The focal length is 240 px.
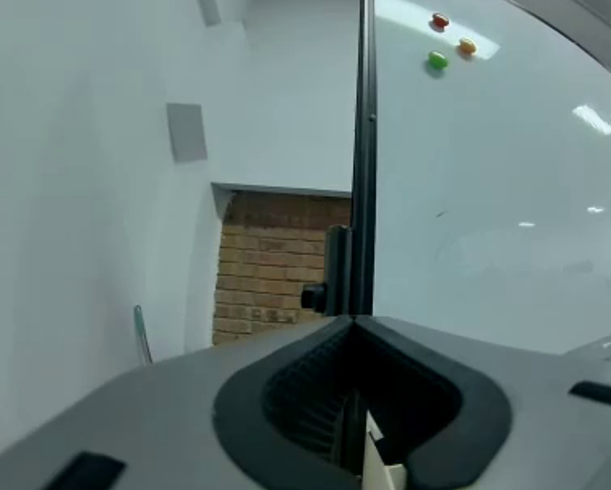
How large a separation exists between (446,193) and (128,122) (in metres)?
0.837

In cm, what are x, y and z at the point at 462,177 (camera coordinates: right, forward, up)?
(15.6, 20.6, 6.4)

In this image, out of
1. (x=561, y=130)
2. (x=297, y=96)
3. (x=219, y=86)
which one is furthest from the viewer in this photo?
(x=297, y=96)

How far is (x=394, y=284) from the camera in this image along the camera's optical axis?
0.639ft

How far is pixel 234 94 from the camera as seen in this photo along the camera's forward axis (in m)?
0.960

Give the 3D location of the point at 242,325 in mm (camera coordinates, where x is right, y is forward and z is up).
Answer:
(-259, 1008, -328)

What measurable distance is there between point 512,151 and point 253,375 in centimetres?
32.7

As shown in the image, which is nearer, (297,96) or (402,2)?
(402,2)

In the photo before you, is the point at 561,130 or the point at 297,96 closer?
the point at 561,130

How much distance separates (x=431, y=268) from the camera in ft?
0.646

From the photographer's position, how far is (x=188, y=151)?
86.4 cm

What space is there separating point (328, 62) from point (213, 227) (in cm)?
93.7

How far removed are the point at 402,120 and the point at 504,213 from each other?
0.148m

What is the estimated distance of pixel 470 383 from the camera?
1.99 inches

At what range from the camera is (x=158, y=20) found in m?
0.555

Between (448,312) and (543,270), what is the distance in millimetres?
138

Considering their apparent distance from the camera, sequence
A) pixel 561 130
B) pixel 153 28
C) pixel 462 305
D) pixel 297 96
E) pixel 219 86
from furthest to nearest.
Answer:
pixel 297 96
pixel 219 86
pixel 153 28
pixel 561 130
pixel 462 305

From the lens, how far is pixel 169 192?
87.2cm

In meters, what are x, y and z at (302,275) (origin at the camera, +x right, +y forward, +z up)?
(-0.014, 1.029, -0.124)

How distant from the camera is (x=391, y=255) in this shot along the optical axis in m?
0.197

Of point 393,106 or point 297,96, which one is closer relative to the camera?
point 393,106

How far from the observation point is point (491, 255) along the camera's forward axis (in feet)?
0.652

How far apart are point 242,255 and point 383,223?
2.972ft
